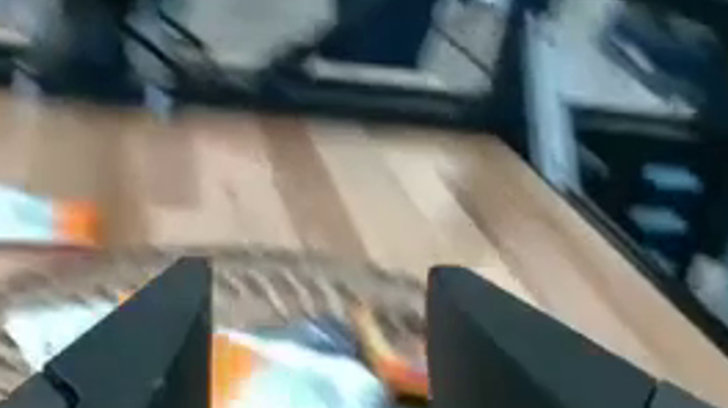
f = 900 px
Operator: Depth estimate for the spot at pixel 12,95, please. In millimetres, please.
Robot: 691
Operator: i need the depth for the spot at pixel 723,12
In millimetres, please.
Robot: 872
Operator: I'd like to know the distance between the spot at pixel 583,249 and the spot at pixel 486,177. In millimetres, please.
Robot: 118
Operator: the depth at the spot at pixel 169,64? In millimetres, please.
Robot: 746
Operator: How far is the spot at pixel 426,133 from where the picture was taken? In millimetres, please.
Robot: 792
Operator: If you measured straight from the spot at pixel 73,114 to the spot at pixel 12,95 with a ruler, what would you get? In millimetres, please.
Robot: 60
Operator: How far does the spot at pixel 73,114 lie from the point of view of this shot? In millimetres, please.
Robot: 679
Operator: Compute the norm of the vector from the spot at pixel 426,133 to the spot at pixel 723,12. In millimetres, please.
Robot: 317
